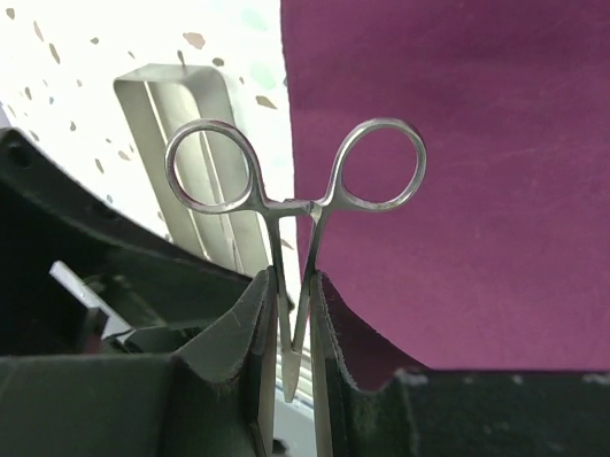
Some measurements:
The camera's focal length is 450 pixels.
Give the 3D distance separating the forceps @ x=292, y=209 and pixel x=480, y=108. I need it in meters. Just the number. 0.132
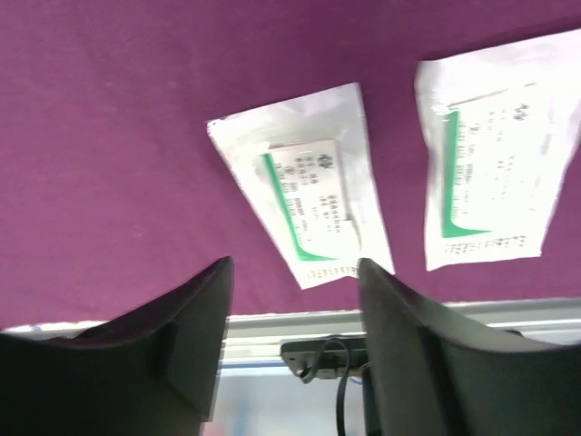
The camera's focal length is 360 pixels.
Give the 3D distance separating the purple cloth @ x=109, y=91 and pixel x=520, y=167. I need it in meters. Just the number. 0.169
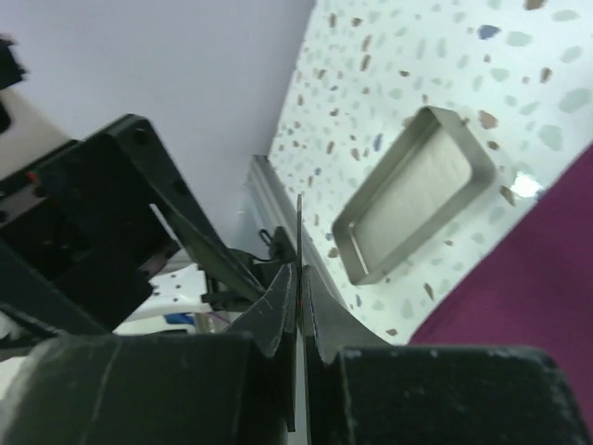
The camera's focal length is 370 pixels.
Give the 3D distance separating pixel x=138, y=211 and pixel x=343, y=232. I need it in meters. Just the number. 0.299
